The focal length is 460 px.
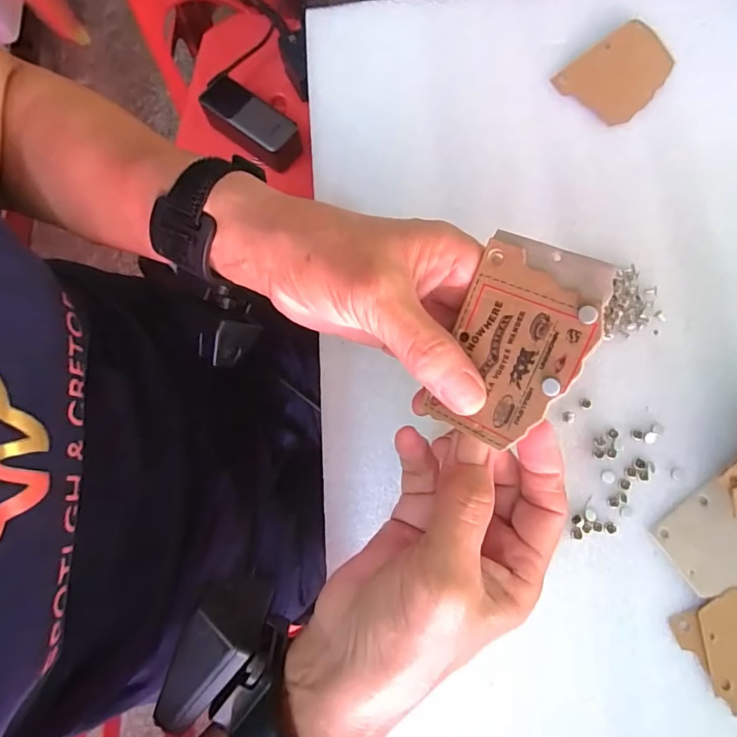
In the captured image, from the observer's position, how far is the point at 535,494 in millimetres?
203

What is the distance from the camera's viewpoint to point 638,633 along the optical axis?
244 millimetres

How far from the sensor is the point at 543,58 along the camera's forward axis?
30.3 cm

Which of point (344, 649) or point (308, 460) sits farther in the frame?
point (308, 460)

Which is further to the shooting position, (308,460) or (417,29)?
(308,460)

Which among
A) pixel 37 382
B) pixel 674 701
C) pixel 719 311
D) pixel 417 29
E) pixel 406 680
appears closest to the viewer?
pixel 406 680

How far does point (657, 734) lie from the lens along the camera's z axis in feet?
0.761

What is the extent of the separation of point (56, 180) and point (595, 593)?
373 millimetres

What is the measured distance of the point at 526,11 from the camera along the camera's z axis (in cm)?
30.8

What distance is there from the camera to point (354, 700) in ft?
0.572

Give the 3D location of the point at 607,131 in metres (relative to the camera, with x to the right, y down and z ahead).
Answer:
(0.165, -0.162, 0.296)

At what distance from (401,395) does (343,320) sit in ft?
0.312

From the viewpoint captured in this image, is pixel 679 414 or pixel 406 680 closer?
pixel 406 680

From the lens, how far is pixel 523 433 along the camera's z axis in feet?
0.587

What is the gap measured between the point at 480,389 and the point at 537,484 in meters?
0.056

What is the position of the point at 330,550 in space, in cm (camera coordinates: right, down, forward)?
(-2.0, 10.2, 26.2)

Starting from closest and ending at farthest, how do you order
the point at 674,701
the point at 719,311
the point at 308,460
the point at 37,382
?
the point at 37,382
the point at 674,701
the point at 719,311
the point at 308,460

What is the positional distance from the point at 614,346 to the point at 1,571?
0.311 meters

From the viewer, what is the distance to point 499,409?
18.4cm

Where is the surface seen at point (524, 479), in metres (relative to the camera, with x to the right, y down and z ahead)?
(0.072, 0.051, 0.206)

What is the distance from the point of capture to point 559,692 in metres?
0.241

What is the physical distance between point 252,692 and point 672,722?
0.213 m

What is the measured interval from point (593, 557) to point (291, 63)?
2.277 ft
